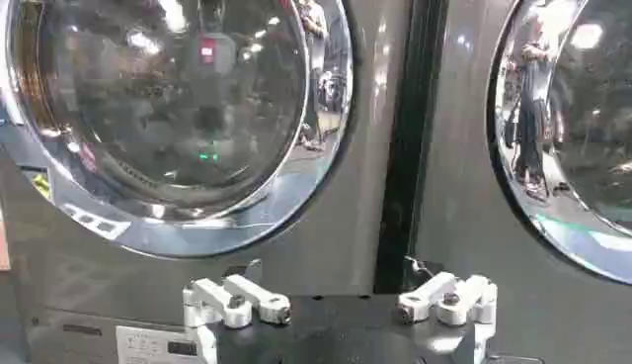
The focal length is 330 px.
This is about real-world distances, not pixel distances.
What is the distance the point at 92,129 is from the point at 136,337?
405mm

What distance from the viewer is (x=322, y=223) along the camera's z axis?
23.48 inches

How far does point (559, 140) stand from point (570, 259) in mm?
209

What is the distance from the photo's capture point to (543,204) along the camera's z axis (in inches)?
21.02

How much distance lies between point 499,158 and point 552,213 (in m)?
0.130

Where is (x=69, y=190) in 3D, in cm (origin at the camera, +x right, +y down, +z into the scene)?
(-41.8, 0.3, 54.0)

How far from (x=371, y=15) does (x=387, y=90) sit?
0.388ft

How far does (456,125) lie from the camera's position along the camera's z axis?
521mm

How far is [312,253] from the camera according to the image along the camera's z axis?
2.000ft

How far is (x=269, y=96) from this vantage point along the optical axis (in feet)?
1.773

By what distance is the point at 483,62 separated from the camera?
0.500m

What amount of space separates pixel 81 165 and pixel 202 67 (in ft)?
0.867

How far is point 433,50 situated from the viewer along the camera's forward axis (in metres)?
0.516

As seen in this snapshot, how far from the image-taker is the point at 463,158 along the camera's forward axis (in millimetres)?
530

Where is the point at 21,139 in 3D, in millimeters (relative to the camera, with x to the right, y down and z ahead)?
(-485, -79, 526)

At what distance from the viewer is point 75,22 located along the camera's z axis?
20.64 inches

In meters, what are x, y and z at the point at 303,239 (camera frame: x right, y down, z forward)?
(-0.030, 0.094, 0.603)

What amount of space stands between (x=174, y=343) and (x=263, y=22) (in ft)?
1.997
